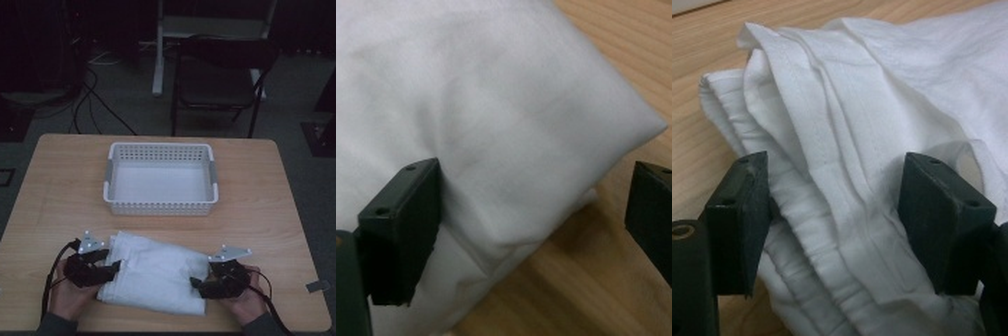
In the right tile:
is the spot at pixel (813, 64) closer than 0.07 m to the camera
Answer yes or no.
No.

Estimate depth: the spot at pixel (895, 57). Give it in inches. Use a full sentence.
Measured from the camera, the spot at pixel (895, 57) is 6.8 in away.

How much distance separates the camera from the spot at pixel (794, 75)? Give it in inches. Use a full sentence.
Looking through the camera, the spot at pixel (794, 75) is about 4.4 in away.

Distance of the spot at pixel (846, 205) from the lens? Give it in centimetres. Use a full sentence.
Measured from the camera, the spot at pixel (846, 205) is 9.8 cm away.

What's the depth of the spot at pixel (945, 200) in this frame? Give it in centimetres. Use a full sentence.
Relative to the camera, the spot at pixel (945, 200) sits at a depth of 8.0 cm.

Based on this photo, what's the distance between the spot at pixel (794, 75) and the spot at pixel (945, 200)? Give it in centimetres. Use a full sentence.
The straight-line distance between the spot at pixel (794, 75) and the spot at pixel (945, 200) is 6.8 cm.

